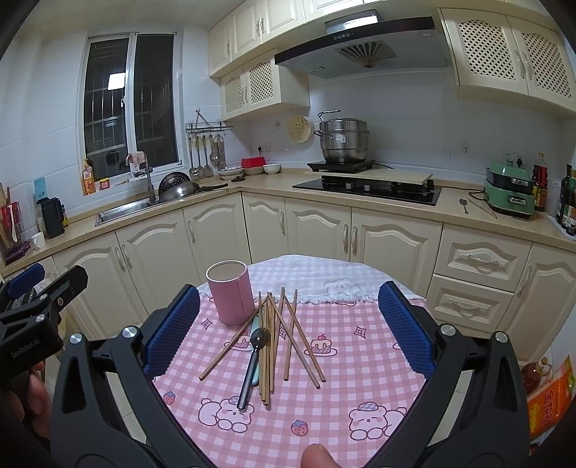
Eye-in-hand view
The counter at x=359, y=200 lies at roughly 90.5 cm from the camera.
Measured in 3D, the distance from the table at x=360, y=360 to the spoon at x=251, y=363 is 17.5 cm.
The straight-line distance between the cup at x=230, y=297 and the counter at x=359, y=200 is 69.8 cm.
